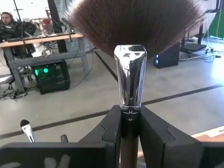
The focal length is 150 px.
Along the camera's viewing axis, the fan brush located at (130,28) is 10.0 centimeters out.
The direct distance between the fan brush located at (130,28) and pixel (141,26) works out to 0.7 centimeters.
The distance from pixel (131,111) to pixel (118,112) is 0.8 centimeters.
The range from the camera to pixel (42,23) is 253.2 centimeters.
